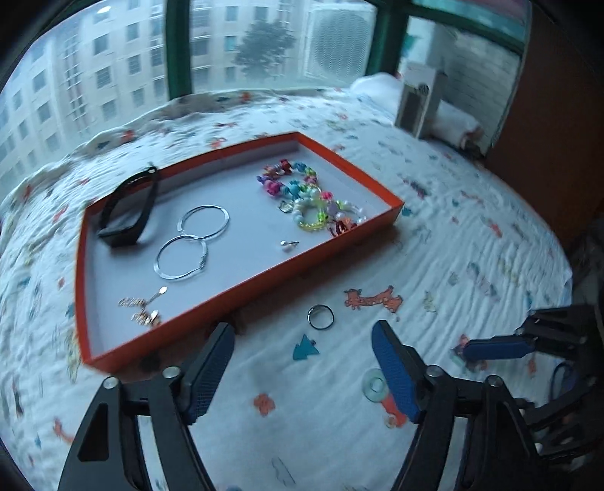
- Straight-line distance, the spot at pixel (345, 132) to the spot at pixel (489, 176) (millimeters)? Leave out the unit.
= 344
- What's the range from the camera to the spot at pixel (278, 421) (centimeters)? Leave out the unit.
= 11.5
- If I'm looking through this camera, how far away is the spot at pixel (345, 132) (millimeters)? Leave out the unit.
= 372
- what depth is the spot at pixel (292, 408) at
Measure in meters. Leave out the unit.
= 0.121
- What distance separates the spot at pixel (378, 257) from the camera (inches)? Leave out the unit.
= 7.9
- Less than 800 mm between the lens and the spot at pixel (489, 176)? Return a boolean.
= True
